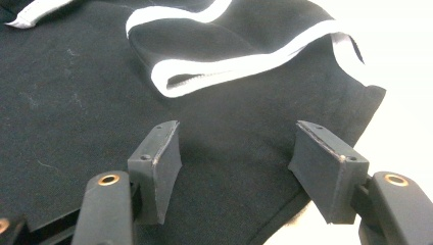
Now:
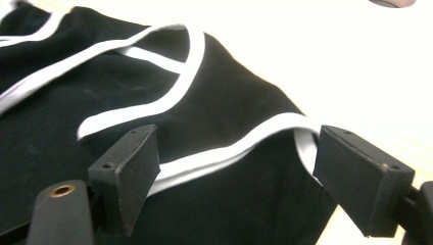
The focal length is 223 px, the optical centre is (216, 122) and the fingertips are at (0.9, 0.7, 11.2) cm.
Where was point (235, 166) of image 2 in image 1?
[279, 69]
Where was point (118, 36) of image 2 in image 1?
out of view
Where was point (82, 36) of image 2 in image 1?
out of view
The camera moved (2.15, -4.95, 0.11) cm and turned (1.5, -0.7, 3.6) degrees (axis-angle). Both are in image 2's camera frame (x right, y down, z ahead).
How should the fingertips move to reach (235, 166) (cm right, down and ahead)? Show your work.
In image 1: (279, 69)
Lens distortion: small
Without the rotation = (279, 69) rotated by (-1.5, 0.7, -3.6) degrees = (278, 71)
Disparity in y = 71 - 166 = -95 px
Pixels from centre = 71 - 122 = -51 px
Depth = (focal length * move down - pixels from centre * move ahead) / disparity = (223 * (-4.95) - (-51) * 0.11) / (-95) = (-1103.85 - (-5.61)) / (-95) = -1098.24 / (-95) = 11.6 cm
Right of the camera = (x - centre x) * depth / focal length = (235 - 216) * 11.6 / 223 = 1.0 cm
Down from the camera = (y - centre y) * depth / focal length = (166 - 122) * 11.6 / 223 = 2.3 cm
From the fingertips = (right, down, depth) - fingertips = (1.0, 2.3, 11.6) - (0.9, 0.7, 11.2) = (0.1, 1.6, 0.4) cm
Between the fingers? maybe
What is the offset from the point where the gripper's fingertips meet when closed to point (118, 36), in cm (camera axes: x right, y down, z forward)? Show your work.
In image 1: out of view, so can't triangulate
Estimated depth ≈ 19.8 cm
Right of the camera = (x - centre x) * depth / focal length = (118 - 216) * 19.8 / 223 = -8.7 cm
Down from the camera = (y - centre y) * depth / focal length = (36 - 122) * 19.8 / 223 = -7.6 cm
From the fingertips = (right, down, depth) - fingertips = (-8.7, -7.6, 19.8) - (0.9, 0.7, 11.2) = (-9.6, -8.3, 8.6) cm
Between the fingers? no
